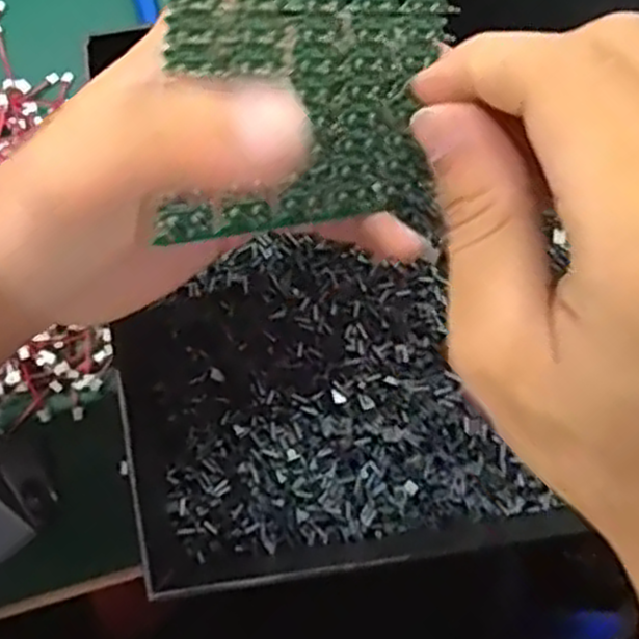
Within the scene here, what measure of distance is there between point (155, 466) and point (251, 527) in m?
0.04

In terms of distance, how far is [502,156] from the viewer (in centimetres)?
17.0

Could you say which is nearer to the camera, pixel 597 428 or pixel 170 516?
pixel 597 428

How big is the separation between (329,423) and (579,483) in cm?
13.2

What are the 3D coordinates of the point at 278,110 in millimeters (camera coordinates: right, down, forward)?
(-8, -39, 152)

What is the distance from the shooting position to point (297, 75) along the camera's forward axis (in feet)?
0.67

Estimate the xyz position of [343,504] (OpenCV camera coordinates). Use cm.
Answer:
(0.8, 6.3, 29.6)

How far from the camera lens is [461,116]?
173mm

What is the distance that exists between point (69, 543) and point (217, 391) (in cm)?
8.7

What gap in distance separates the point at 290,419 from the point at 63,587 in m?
0.11

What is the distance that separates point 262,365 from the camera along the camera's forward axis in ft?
0.99

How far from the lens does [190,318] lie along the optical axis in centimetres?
30.7

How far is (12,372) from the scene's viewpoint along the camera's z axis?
316 millimetres

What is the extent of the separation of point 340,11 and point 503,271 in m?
0.08

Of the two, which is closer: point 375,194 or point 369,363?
point 375,194

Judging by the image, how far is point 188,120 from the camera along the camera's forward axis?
0.505 feet

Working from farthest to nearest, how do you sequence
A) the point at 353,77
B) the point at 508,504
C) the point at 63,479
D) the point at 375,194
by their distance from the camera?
the point at 63,479 > the point at 508,504 > the point at 375,194 > the point at 353,77

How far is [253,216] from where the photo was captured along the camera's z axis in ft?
0.70

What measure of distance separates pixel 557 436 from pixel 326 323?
0.14 metres

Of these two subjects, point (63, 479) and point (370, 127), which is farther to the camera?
point (63, 479)

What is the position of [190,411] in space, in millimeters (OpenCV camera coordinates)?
(-47, 33, 302)

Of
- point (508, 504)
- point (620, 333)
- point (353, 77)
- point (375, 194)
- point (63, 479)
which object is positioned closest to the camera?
point (620, 333)

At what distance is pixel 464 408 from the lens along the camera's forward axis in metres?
0.30
